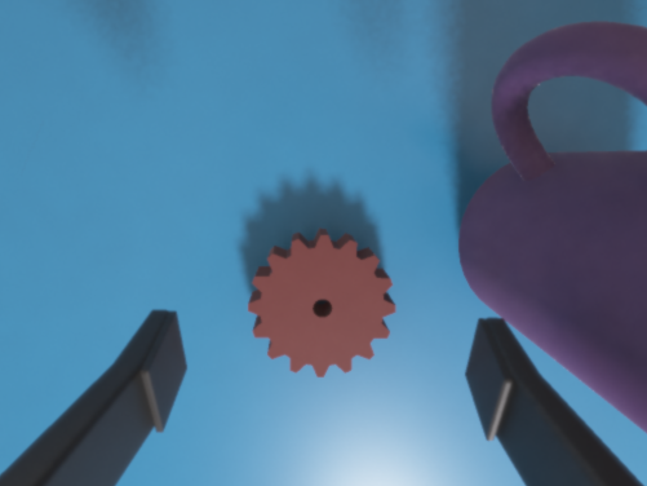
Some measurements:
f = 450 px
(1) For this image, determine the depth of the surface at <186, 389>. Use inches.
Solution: about 6.9 in
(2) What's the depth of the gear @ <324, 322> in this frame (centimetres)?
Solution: about 15.8 cm
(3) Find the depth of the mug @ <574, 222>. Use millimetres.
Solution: about 104 mm
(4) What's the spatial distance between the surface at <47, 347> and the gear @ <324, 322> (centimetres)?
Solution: about 10.6 cm
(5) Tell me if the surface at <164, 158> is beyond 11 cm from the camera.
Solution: yes
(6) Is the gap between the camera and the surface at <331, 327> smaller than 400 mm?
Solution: yes
